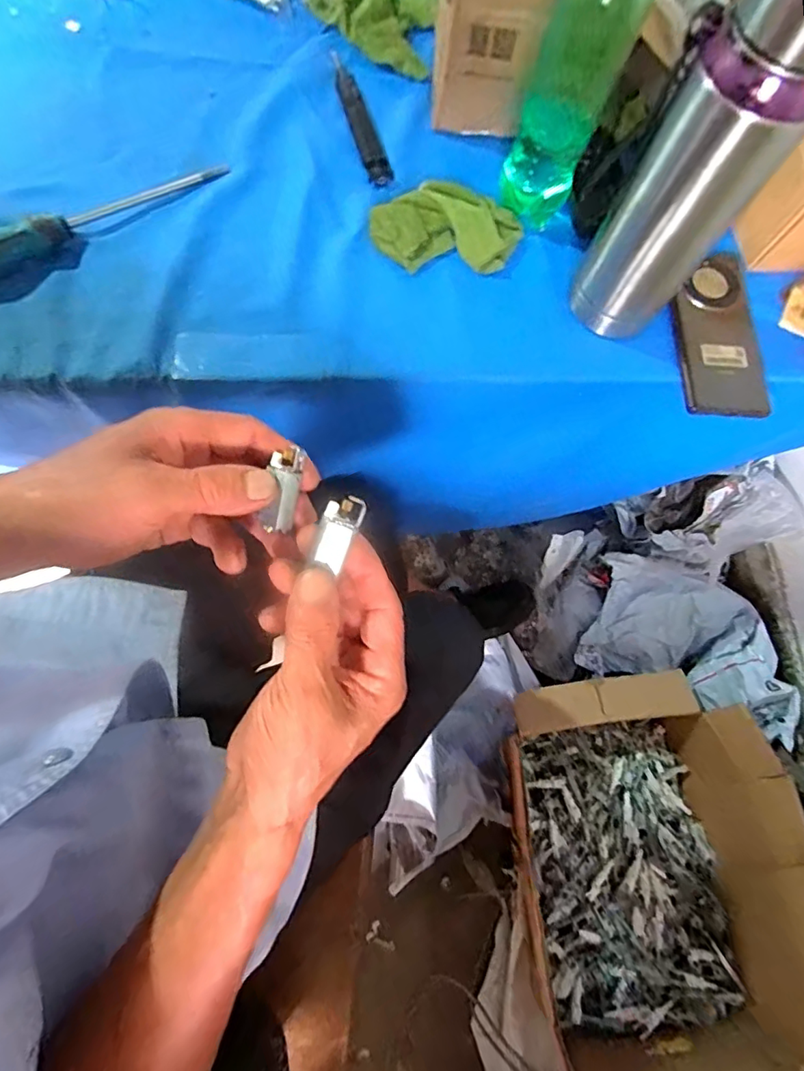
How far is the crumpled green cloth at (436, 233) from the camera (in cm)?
46.9
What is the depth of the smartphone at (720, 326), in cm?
47.1
